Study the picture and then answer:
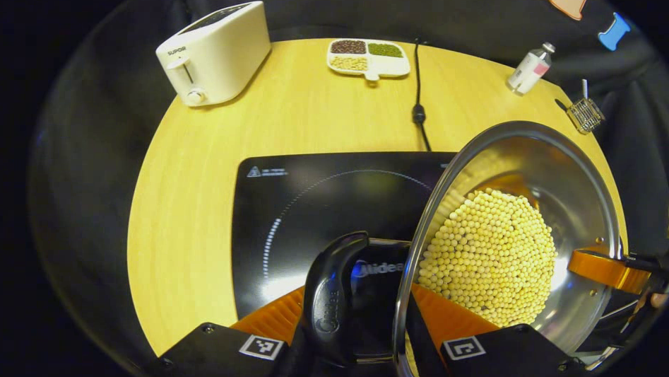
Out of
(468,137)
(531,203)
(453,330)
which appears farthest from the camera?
(468,137)

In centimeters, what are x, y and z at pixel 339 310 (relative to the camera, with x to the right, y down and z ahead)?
(0.1, 6.8, 9.6)

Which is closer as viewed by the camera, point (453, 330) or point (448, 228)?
point (453, 330)

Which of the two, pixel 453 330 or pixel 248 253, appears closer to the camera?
pixel 453 330

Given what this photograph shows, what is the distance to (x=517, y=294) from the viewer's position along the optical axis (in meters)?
0.132

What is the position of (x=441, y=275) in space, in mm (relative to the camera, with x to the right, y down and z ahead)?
(79, 76, 147)

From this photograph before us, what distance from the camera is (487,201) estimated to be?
163 mm

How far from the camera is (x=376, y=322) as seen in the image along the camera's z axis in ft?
0.466

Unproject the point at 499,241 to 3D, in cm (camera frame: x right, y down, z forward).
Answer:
(13.9, 5.2, 15.0)

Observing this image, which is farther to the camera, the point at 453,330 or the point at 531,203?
the point at 531,203

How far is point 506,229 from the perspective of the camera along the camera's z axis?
15.2cm

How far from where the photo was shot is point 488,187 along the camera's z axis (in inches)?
6.47

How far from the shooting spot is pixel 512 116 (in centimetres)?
27.9

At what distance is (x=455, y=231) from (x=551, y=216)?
0.125m

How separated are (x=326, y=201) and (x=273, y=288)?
92 millimetres

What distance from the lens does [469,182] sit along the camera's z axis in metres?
0.153

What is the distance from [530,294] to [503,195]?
0.119 metres

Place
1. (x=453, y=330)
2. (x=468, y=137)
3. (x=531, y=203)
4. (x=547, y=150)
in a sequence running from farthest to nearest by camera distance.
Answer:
(x=468, y=137)
(x=531, y=203)
(x=547, y=150)
(x=453, y=330)

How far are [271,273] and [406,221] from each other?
121mm

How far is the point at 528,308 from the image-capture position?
0.127m

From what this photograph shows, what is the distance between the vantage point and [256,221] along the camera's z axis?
181 mm

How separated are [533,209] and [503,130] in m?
0.125

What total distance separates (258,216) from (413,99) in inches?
10.32
